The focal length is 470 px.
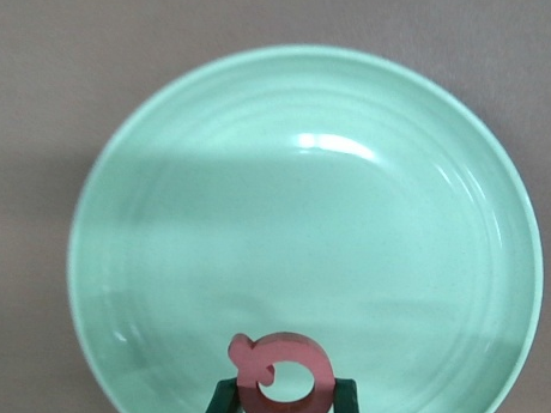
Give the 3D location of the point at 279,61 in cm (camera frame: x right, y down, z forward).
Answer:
(0.2, -5.5, 18.1)

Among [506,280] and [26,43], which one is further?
[26,43]

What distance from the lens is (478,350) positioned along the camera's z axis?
19.8cm

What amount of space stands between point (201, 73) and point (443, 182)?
0.109 meters

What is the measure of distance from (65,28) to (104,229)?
3.43 inches

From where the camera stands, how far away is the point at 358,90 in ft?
0.619

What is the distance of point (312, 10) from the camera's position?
0.649 feet

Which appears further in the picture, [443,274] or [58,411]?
[58,411]

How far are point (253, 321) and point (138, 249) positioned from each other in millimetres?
62

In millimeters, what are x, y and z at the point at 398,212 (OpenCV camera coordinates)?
(55, 3, 202)

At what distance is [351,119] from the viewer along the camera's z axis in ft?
0.647

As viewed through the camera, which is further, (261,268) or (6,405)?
(6,405)

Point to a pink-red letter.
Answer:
(282, 383)

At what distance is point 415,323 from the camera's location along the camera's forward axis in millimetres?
208

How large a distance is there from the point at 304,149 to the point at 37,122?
0.392 feet

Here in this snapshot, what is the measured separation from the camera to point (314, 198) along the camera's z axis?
0.676 ft

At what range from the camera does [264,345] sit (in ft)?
0.501

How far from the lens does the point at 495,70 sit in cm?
19.3
